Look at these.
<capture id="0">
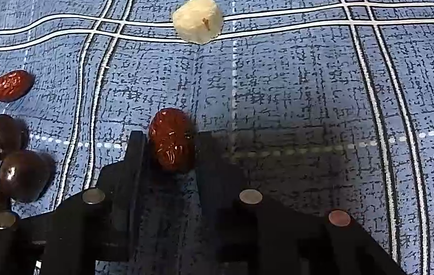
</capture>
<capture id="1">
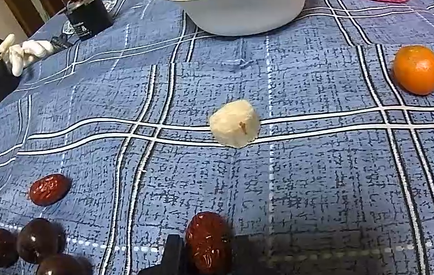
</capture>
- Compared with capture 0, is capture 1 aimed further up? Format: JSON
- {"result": "yes"}
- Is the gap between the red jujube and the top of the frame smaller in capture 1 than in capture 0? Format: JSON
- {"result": "no"}
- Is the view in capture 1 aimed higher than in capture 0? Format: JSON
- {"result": "yes"}
